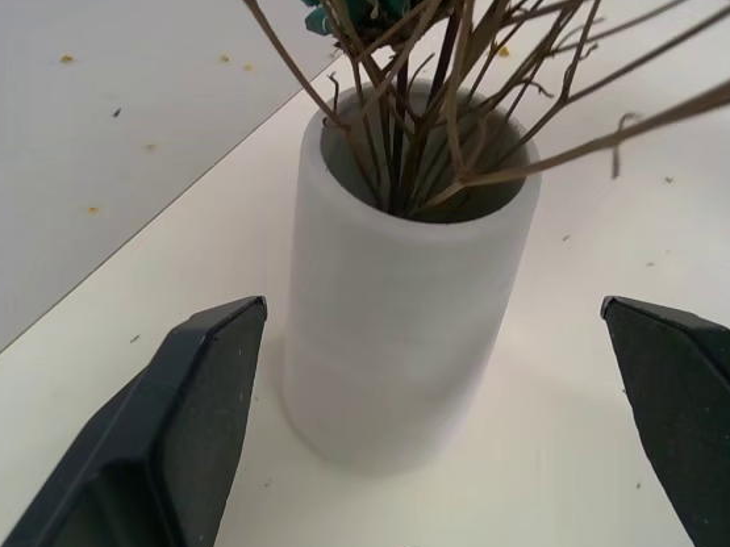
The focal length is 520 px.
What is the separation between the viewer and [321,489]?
0.671 ft

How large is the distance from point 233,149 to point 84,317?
0.433 feet

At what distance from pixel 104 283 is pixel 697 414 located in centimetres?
25.3

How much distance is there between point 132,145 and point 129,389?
0.28 metres

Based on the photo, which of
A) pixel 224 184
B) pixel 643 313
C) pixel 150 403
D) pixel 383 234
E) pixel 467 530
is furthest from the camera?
pixel 224 184

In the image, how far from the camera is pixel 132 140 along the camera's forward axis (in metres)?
0.32

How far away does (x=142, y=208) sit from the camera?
28.6 centimetres

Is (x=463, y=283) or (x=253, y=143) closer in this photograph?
(x=463, y=283)

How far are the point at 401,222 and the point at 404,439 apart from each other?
10.4 cm

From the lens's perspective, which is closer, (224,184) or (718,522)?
(718,522)

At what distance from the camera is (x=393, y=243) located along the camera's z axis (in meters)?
0.12

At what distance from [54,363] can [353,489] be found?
0.465ft

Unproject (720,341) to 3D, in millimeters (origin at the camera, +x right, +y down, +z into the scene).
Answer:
(53, 10, 74)

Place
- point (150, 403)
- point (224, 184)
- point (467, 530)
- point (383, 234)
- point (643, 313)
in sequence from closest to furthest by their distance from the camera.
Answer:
point (150, 403)
point (643, 313)
point (383, 234)
point (467, 530)
point (224, 184)

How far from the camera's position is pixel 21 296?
0.818 ft

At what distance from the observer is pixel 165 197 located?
29.2 centimetres

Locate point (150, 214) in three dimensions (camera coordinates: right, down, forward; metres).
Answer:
(-0.116, -0.032, 0.284)

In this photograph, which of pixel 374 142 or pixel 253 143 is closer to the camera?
pixel 374 142

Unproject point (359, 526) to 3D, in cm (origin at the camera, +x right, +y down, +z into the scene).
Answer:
(-0.2, 9.8, 19.8)

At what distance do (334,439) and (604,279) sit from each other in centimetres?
16.8

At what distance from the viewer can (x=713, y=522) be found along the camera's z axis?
0.07 metres

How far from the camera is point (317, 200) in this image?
13.1cm

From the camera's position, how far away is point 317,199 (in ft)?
0.43
